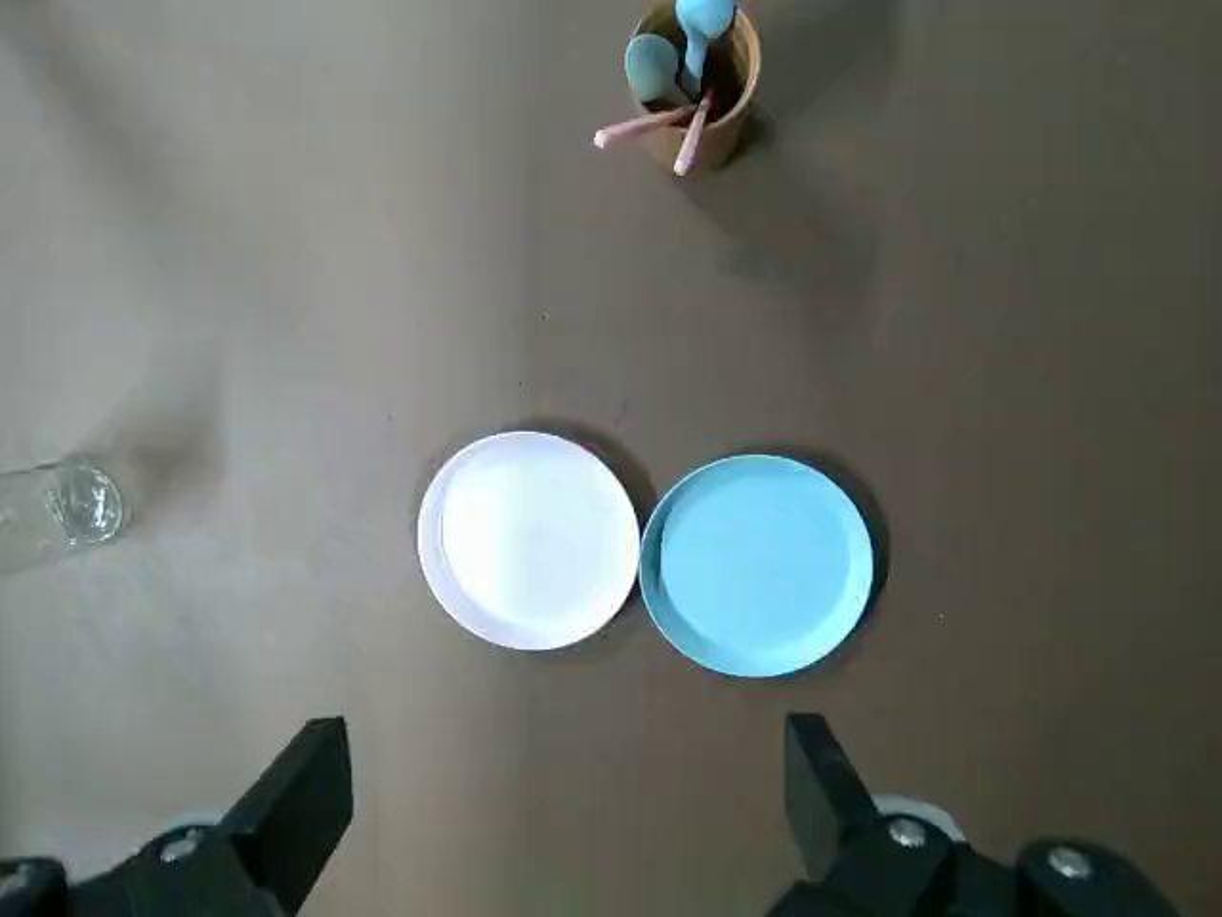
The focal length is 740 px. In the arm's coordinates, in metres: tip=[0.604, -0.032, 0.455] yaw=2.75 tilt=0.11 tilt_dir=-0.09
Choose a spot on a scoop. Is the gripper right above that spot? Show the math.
Scoop: at (715, 27)
Where the gripper would land: (664, 446)
Gap right in the image ≈ 0.036 m
Gap up in the image ≈ 0.262 m
Image right, in the arm's axes = (cos(yaw), sin(yaw)) = (cos(2.75), sin(2.75)) = (-0.924, 0.382)
Image up, in the arm's axes = (-sin(yaw), cos(yaw)) = (-0.382, -0.924)
Move = gap right × image right + gap up × image up = 0.036 × (-0.924, 0.382) + 0.262 × (-0.382, -0.924) = (-0.133, -0.228) m
New position = tip + move = (0.604, -0.032) + (-0.133, -0.228) = (0.471, -0.260) m
Length of the move = √((-0.133)² + (-0.228)²) = 0.264 m
Lined up (within 0.02 m)? 0.264 ≥ 0.02, so no
